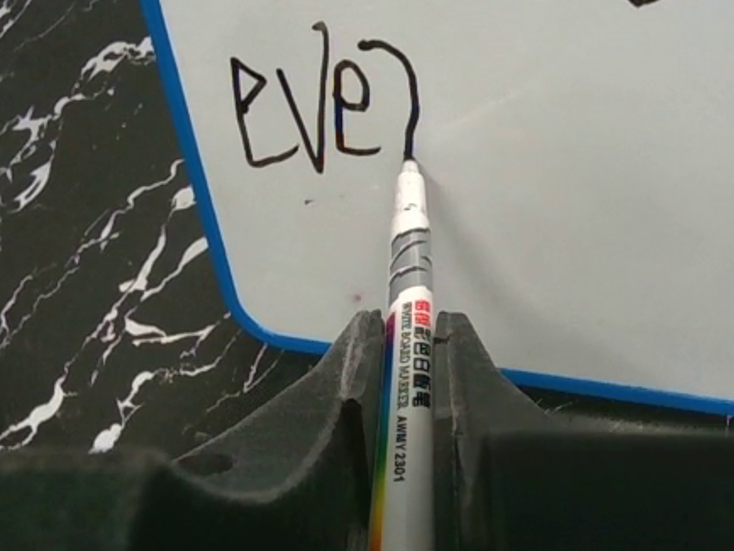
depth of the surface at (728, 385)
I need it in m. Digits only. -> 0.214
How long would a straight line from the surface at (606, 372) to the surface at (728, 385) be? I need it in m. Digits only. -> 0.037
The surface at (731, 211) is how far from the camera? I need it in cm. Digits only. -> 18.1
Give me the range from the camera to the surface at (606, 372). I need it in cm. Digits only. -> 22.9
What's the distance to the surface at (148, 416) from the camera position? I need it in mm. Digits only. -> 309
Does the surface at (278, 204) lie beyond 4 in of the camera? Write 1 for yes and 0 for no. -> 1
